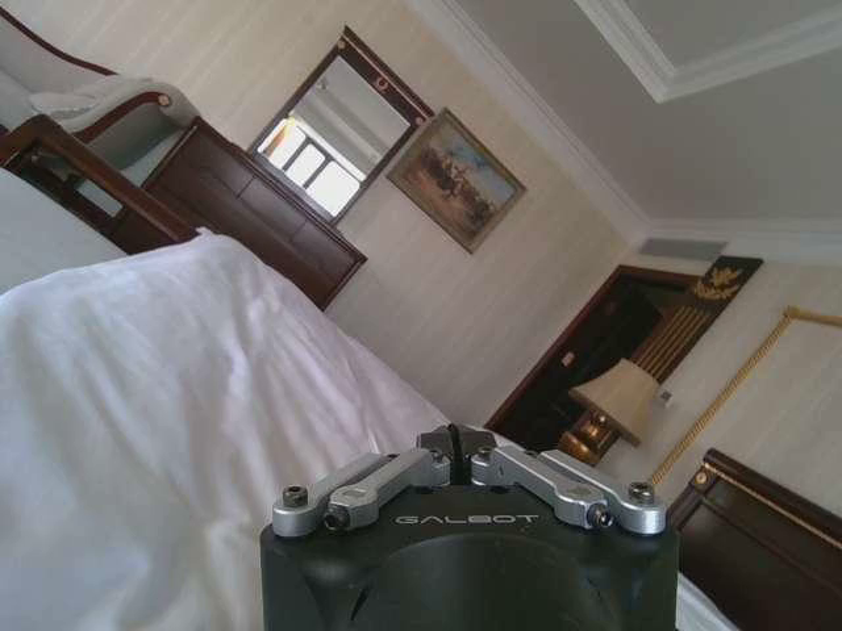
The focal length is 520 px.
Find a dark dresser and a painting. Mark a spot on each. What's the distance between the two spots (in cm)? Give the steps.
Dark dresser: at (208, 180), depth ≈ 277.0 cm
Painting: at (449, 174), depth ≈ 354.8 cm
Offset across the image ≈ 135.1 cm
Depth offset = 354.8 - 277.0 = 77.8 cm
Straight-line distance = √(offset across the image² + depth offset²) = √(135.1² + 77.8²) = 155.9 cm
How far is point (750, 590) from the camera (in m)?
1.827
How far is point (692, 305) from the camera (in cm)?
304.3
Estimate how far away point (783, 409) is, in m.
2.223
